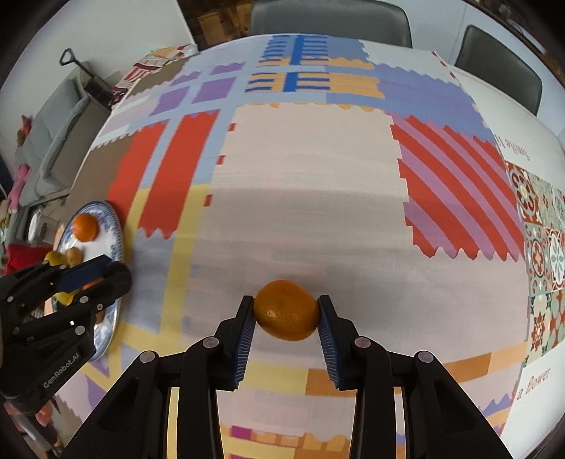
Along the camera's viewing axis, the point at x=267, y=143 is 213 mm out.
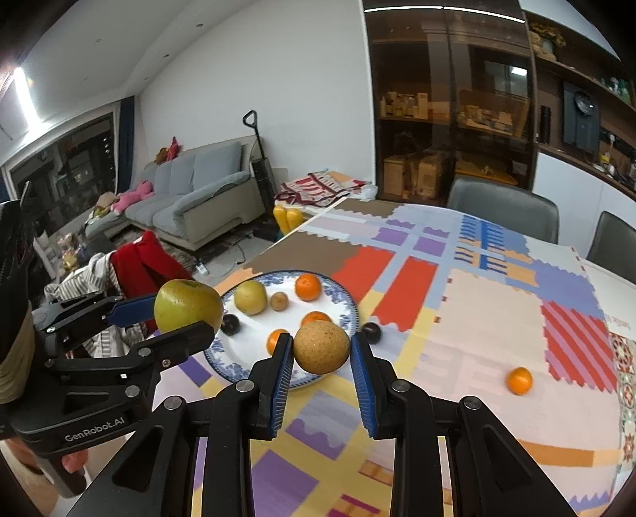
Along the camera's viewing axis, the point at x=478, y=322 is 297 mm out.
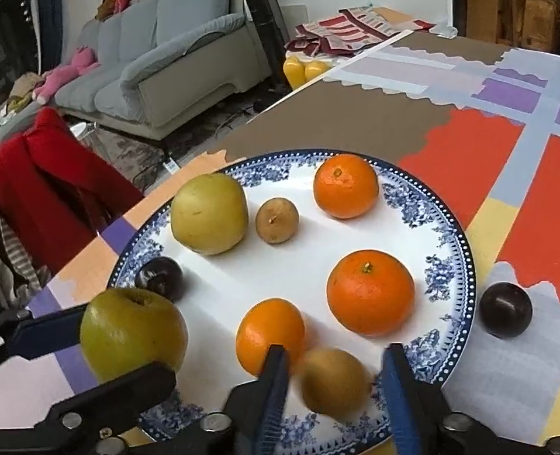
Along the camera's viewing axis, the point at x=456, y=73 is 362 mm out.
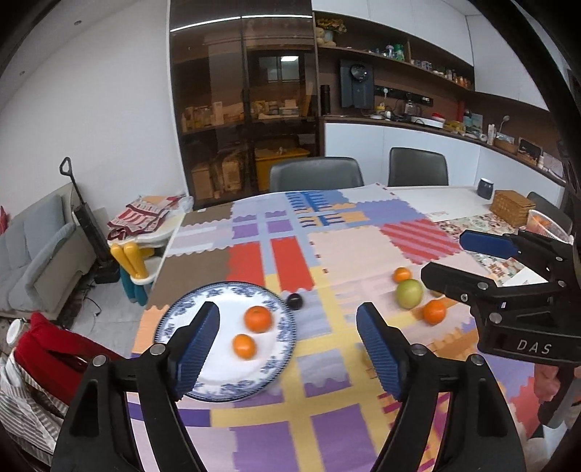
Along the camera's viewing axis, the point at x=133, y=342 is 1020 mm out.
